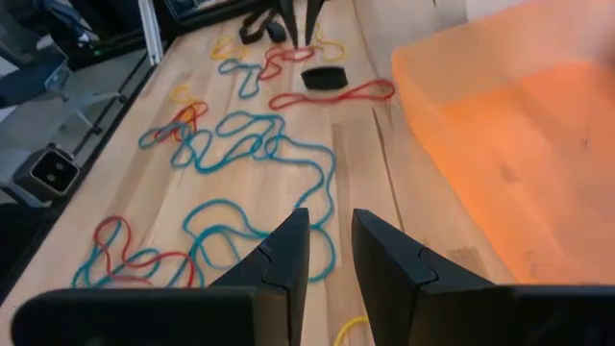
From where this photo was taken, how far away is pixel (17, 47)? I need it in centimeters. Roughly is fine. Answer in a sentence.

It's 224 centimeters away.

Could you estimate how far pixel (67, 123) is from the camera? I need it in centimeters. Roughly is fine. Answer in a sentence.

The depth is 244 centimeters.

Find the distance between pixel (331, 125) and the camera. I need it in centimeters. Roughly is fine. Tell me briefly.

32 centimeters from the camera.

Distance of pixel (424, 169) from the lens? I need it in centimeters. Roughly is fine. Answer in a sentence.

The depth is 25 centimeters.

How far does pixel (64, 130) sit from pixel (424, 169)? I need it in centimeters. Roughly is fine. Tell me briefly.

Approximately 297 centimeters.

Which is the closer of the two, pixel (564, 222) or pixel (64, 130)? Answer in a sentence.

That's pixel (564, 222).

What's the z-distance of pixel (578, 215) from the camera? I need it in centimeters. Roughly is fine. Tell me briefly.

Close to 19 centimeters.

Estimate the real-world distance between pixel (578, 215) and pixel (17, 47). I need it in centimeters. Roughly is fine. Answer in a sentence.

That's roughly 317 centimeters.

